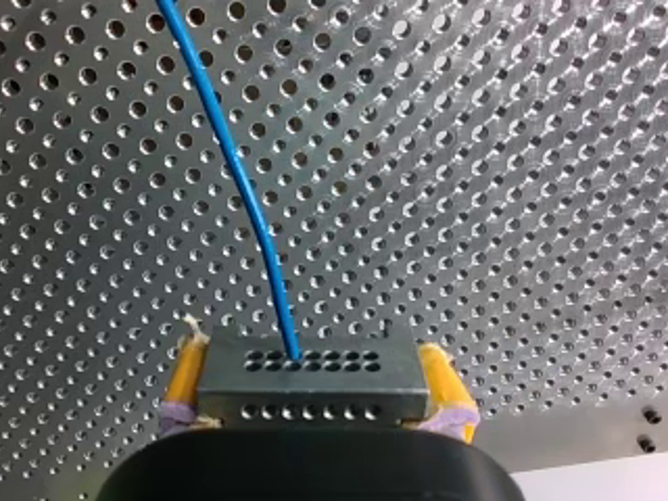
Input: In this photo, does the surface at (656, 132) lie less than 6 inches from the point the shot was taken from? Answer yes or no.
Output: no
Input: What's the distance to the surface at (627, 316) from the camera position, in inches? Roughly is fine. Use a full sentence.
Output: The z-distance from the camera to the surface at (627, 316) is 17 inches.
Input: Would you say the surface at (297, 264) lies more than 6 inches from where the camera is? Answer yes or no.
Output: yes
Input: Estimate the distance between the camera and the surface at (487, 320). (in inches) Roughly is fine. Use a full sentence.
Output: The z-distance from the camera to the surface at (487, 320) is 16 inches.
Input: What is the Euclidean distance between the surface at (570, 51) and the surface at (506, 186), in inches? Roughly is fine. Use a full sentence.
Output: The actual distance between the surface at (570, 51) and the surface at (506, 186) is close to 3 inches.
Input: What's the depth to the surface at (506, 186), in inches? Roughly is fine. Use a full sentence.
Output: Measured from the camera, the surface at (506, 186) is 15 inches away.
